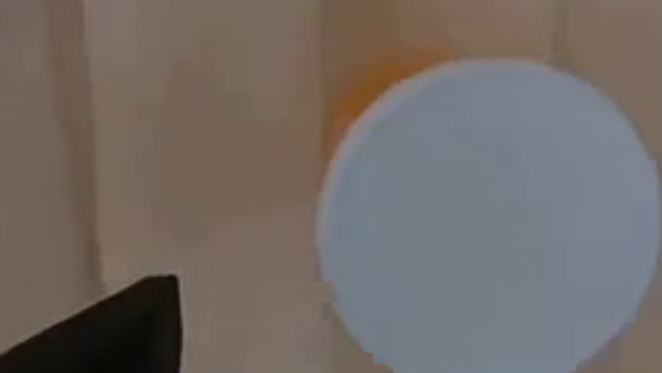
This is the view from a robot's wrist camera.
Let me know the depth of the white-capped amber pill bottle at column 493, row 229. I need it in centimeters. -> 10.9 centimeters.
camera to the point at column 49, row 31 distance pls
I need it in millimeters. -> 163 millimeters.
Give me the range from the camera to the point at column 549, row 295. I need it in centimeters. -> 11.2 centimeters.
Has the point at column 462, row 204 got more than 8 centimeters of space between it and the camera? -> Yes.
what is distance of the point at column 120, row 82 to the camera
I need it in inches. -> 6.5 inches.
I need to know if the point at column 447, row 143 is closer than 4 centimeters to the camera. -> No.
